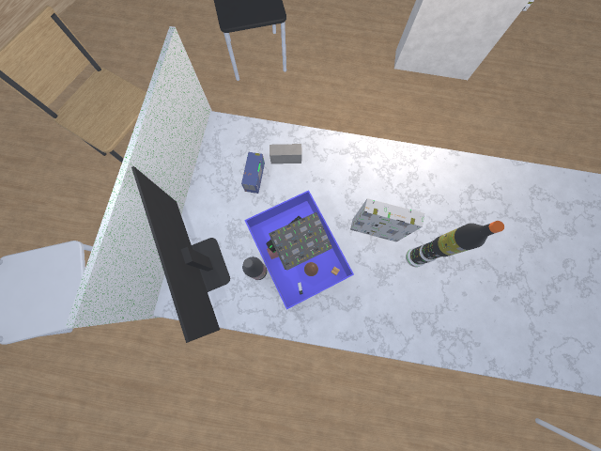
At what distance from the camera does the block at x=285, y=153 appear?
A) 0.7 meters B) 1.3 meters C) 0.4 meters D) 2.5 meters
Answer:
B)
How much is the distance from the box at x=300, y=241 to the point at x=590, y=328?
A) 0.6 meters B) 1.3 meters
Answer:
B)
When you look at this picture and think about how far things are from the camera, which would you say is nearer, the box at x=300, y=241 or the point at x=309, y=209?
A) the point at x=309, y=209 B) the box at x=300, y=241
Answer:
B)
What distance separates the point at x=309, y=227 from the camera?
A) 1.2 meters B) 0.6 meters C) 0.3 meters D) 2.3 meters
Answer:
A)
Depth reading at the point at x=351, y=420?
A) 1.1 meters B) 1.8 meters
Answer:
B)
Between the point at x=379, y=235 and the point at x=67, y=103, what's closest to the camera?
A) the point at x=67, y=103 B) the point at x=379, y=235
Answer:
B)
Range to the point at x=379, y=253?
A) 1.3 meters B) 0.8 meters C) 0.4 meters
Answer:
A)
